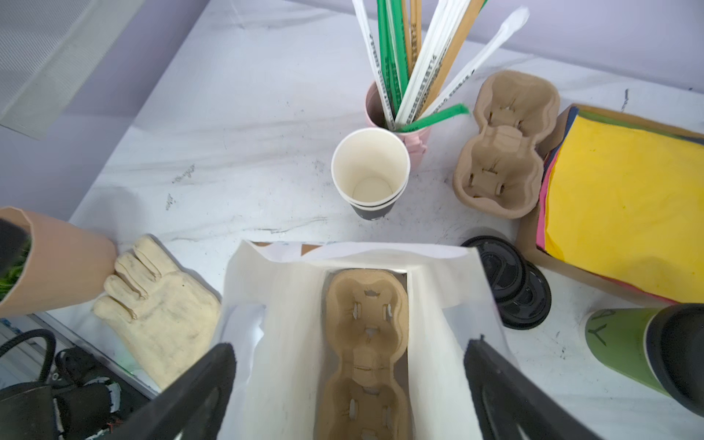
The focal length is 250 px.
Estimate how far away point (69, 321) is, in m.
0.404
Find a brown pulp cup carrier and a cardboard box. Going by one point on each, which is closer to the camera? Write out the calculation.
Brown pulp cup carrier: pixel (497, 178), depth ~ 37.2 cm
Cardboard box: pixel (526, 246), depth ~ 32.1 cm
Compare the depths: 32.1 < 37.2
Closer: cardboard box
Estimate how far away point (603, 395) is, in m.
0.304
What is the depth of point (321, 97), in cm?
46.1
